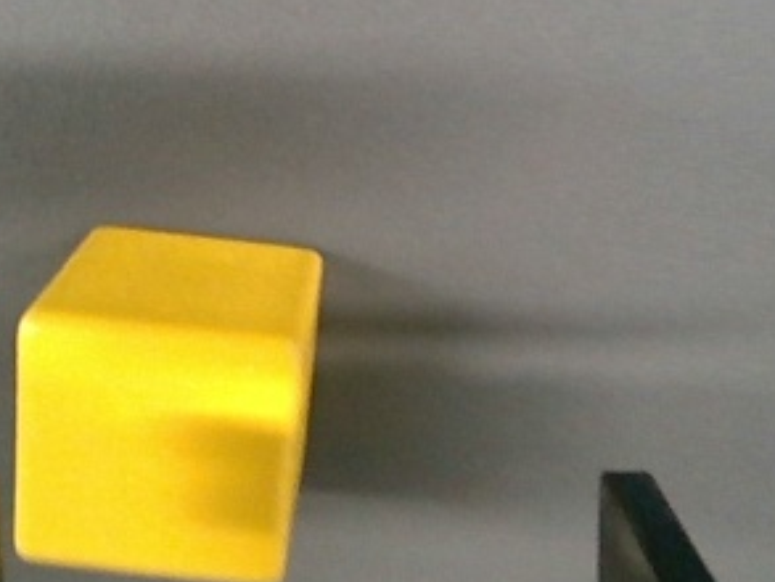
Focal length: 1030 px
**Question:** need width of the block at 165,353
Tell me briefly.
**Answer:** Around 1.9 inches across.

